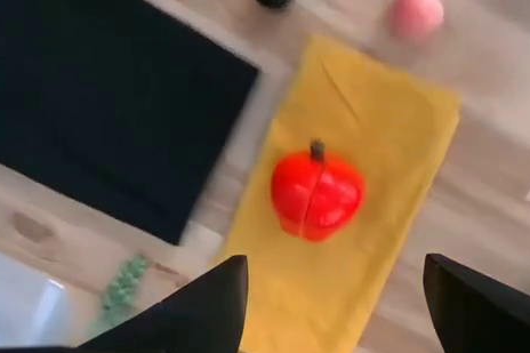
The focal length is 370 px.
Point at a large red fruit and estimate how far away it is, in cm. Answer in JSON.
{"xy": [316, 191], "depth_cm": 22.2}
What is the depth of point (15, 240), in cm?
28.1
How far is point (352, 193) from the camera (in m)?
0.229
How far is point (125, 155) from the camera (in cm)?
24.9
